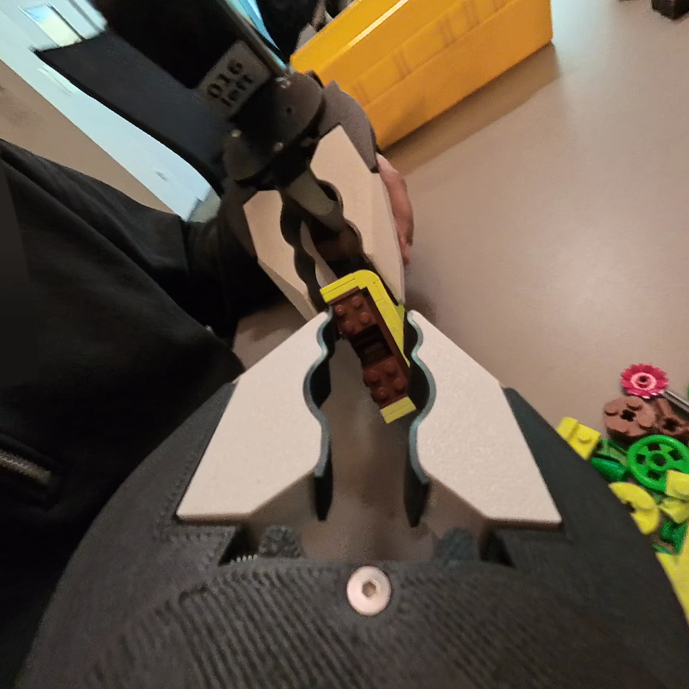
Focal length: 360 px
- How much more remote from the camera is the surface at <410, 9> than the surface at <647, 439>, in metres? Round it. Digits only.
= 0.19
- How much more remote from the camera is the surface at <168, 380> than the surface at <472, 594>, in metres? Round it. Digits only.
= 0.21
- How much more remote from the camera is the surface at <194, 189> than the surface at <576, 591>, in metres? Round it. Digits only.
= 4.08
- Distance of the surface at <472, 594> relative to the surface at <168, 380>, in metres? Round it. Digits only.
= 0.25
